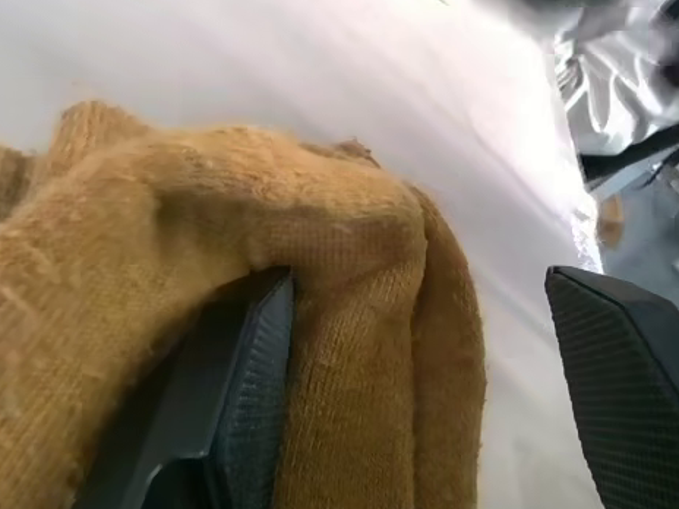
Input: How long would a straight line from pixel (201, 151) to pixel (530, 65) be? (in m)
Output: 0.373 meters.
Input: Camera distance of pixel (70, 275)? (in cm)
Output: 6.6 centimeters.
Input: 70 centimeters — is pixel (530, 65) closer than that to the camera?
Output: Yes.
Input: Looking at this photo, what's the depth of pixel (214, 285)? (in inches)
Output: 3.4 inches.
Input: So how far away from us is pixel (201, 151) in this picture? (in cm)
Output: 8.2 centimeters.
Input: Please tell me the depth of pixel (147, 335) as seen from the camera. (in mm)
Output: 73 millimeters.
